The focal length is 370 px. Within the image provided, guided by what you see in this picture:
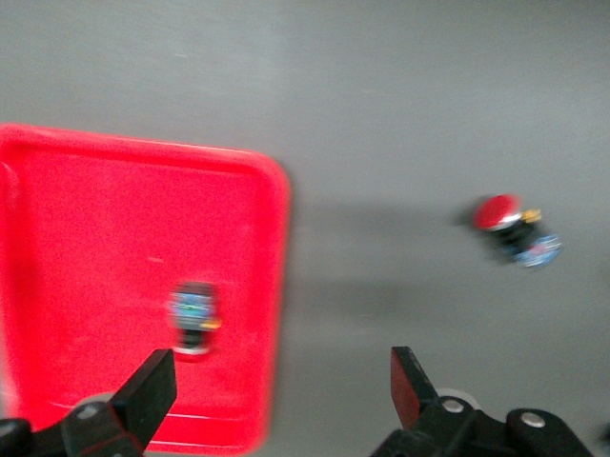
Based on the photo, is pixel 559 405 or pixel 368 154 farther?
pixel 559 405

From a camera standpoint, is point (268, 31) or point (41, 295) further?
point (41, 295)

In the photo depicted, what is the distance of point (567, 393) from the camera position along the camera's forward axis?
1.399 ft

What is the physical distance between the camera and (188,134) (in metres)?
0.335

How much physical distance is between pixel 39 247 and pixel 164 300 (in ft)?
0.422

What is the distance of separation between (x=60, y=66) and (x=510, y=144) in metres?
0.412

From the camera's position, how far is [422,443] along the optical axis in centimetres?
8.4

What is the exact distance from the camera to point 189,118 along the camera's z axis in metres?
0.332

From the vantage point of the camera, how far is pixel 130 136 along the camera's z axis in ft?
1.096

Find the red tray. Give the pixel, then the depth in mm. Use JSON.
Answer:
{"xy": [87, 239], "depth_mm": 359}

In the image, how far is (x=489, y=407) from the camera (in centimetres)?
42.8

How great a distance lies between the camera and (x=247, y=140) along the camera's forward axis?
33.8 cm

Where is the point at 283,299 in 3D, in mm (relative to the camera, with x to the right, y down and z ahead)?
(-25, 69, 384)

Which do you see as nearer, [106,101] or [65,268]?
[106,101]

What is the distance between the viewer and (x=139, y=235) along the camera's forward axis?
1.180 ft

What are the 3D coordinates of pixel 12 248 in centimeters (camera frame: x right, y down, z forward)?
(-27.5, 1.5, 34.1)

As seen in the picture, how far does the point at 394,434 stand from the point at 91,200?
1.162 ft

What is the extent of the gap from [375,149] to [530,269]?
0.687ft
